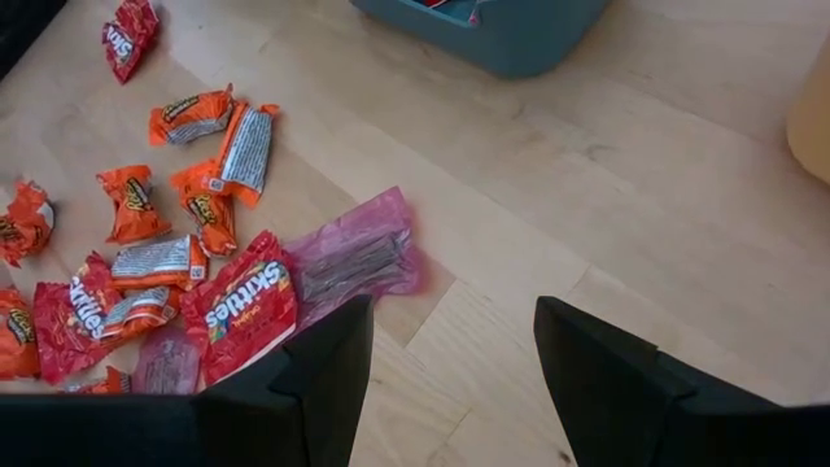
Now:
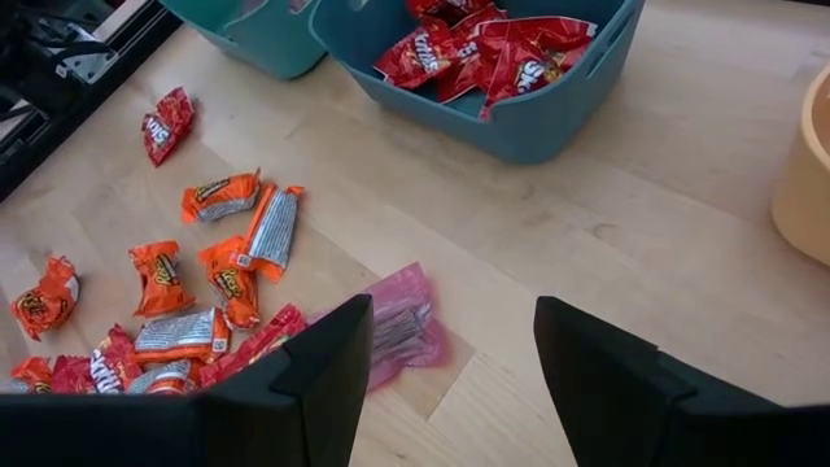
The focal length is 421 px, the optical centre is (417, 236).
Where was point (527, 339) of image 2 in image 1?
[509, 267]
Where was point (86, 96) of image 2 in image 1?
[39, 4]
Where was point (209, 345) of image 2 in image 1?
[186, 272]
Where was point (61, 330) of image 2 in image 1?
[41, 255]
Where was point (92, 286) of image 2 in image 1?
[67, 211]
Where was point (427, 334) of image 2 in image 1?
[406, 261]
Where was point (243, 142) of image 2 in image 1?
[213, 55]
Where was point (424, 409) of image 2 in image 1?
[402, 336]
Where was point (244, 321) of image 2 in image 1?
[220, 248]
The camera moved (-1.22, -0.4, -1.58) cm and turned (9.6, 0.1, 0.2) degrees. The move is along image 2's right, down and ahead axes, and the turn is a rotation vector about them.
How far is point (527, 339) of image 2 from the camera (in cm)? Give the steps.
Match in image 1: (509, 267)
Lens distortion: small
Corrected for the turn = (509, 267) rotated by (-9.6, -0.1, -0.2) degrees = (511, 339)
Shift in x = 511 - 527 = -16 px
Pixels from centre = 511 - 417 = 94 px
Depth = (focal length * move right - pixels from centre * move ahead) / shift = (421 * (-1.22) - 94 * (-1.58)) / (-16) = (-513.62 - (-148.52)) / (-16) = -365.1 / (-16) = 22.8 cm
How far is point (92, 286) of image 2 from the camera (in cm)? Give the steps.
Match in image 1: (67, 211)
Lens distortion: small
Corrected for the turn = (67, 211) rotated by (-9.6, -0.1, -0.2) degrees = (64, 283)
Shift in x = 64 - 92 = -28 px
Pixels from centre = 64 - 417 = -353 px
Depth = (focal length * move right - pixels from centre * move ahead) / shift = (421 * (-1.22) - (-353) * (-1.58)) / (-28) = (-513.62 - 557.74) / (-28) = -1071.36 / (-28) = 38.3 cm
